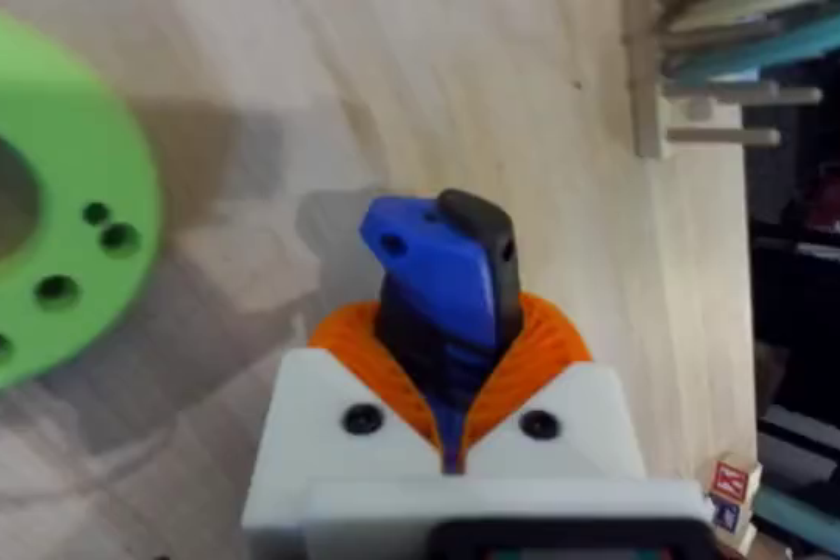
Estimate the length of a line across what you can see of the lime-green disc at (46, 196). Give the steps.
True size ~ 7.7 cm
Edges: (46, 39), (46, 369)
Size in the image = 369 - 39 = 330 px
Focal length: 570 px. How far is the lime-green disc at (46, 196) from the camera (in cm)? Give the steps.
Depth = focal length * true size / size in the image = 570 * 7.7 / 330 = 13.3 cm
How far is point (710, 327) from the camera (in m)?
0.47
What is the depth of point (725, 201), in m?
0.44
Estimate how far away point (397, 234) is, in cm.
16.6
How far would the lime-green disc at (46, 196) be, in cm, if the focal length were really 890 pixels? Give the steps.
Depth = focal length * true size / size in the image = 890 * 7.7 / 330 = 20.8 cm
